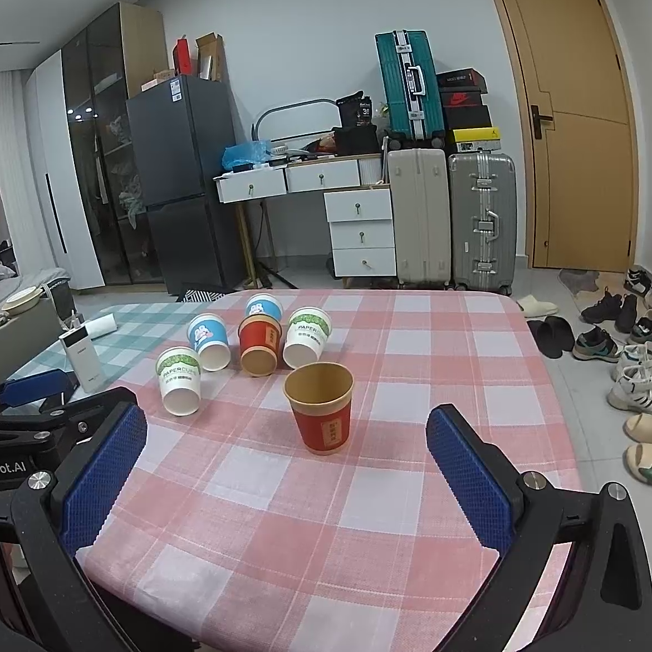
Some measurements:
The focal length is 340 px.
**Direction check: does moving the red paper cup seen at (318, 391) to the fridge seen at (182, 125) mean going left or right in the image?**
Left.

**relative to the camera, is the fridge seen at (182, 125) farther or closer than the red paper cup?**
Farther.

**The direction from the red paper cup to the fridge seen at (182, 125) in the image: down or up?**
Up.

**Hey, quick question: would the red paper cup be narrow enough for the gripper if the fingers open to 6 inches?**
Yes.

